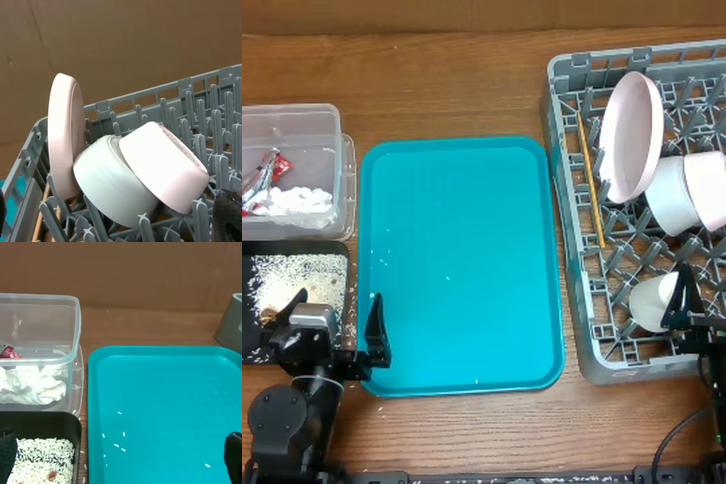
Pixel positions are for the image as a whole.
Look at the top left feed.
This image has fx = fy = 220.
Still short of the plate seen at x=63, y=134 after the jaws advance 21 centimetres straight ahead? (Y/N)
N
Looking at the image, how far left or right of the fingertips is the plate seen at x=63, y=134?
Left 0.050 metres
